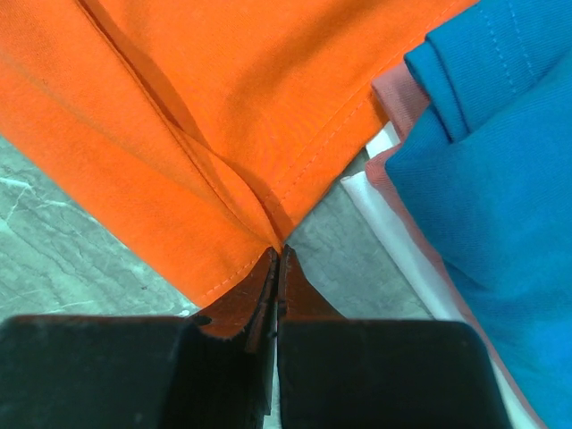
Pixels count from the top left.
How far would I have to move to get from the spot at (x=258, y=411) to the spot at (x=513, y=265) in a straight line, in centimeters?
7.0 cm.
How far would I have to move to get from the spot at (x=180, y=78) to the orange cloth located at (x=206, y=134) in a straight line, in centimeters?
2.2 cm.
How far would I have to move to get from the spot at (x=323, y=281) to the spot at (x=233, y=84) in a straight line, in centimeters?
9.4 cm.
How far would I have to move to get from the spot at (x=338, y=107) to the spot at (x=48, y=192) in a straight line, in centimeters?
12.2 cm.
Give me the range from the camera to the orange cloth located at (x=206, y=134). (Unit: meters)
0.134 m.
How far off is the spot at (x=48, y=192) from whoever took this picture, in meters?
0.142 m.
